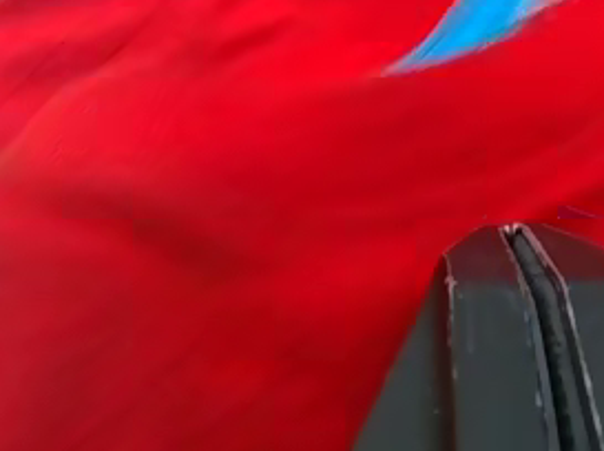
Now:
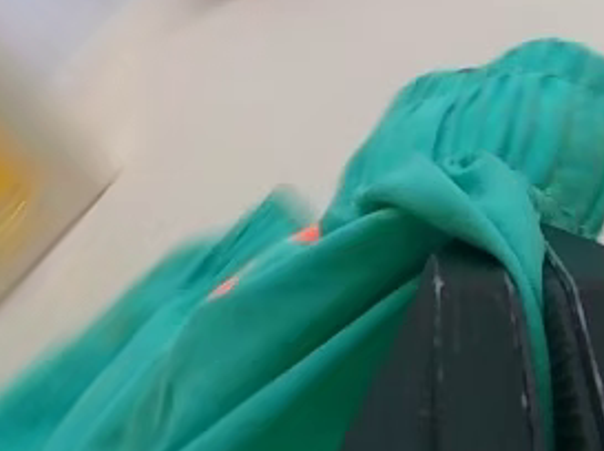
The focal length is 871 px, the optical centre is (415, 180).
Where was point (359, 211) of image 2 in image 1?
moved
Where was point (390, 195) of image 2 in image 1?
moved
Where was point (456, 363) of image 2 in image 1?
on the gripper
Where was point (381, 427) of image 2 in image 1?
on the gripper
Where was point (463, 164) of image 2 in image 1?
moved
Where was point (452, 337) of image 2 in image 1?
on the gripper
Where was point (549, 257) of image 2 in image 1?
on the gripper
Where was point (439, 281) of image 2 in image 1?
on the gripper
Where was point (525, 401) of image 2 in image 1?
on the gripper
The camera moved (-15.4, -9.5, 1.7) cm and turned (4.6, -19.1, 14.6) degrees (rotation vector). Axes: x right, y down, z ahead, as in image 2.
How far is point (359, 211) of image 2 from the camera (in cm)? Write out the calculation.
Match in image 1: it moved, so can't triangulate
Depth ≈ 9.6 cm
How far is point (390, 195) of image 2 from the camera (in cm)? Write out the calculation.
Match in image 1: it moved, so can't triangulate
Depth ≈ 9.0 cm
